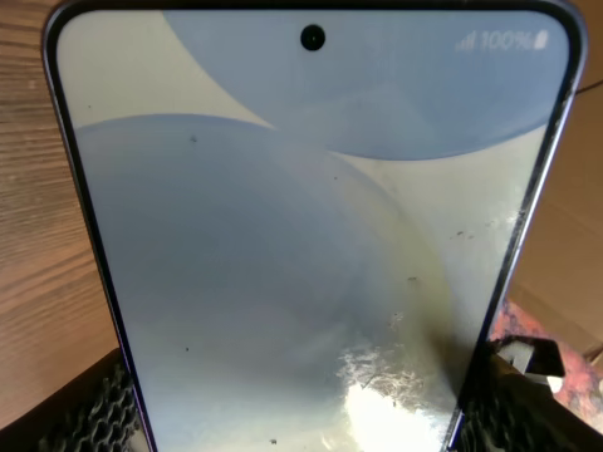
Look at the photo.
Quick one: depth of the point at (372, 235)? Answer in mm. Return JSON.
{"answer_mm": 70}
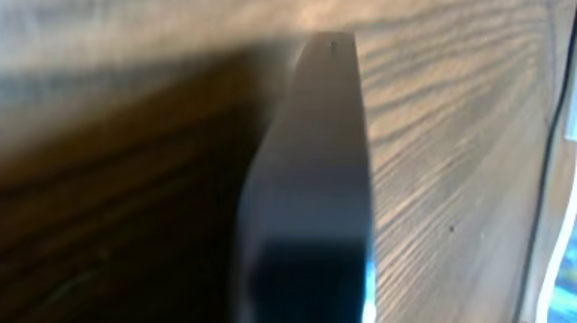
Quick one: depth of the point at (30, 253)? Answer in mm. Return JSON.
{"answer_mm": 62}
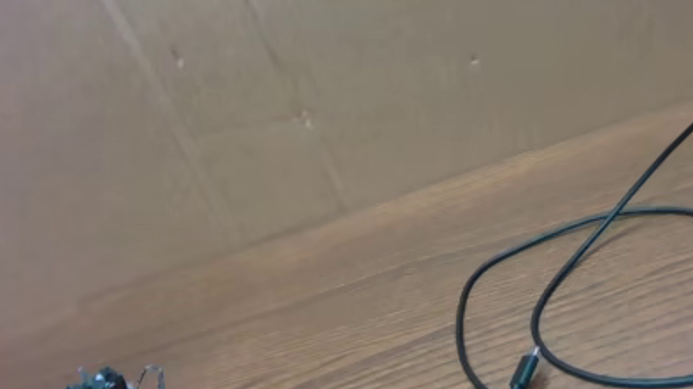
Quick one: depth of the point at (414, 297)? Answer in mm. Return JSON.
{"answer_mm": 463}
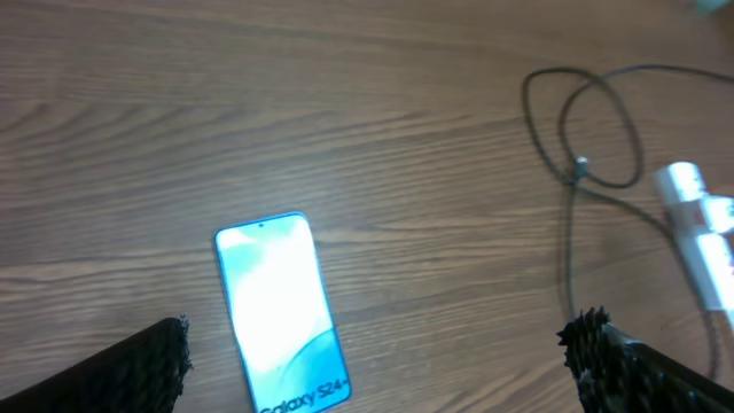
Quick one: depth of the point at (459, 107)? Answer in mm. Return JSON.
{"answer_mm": 437}
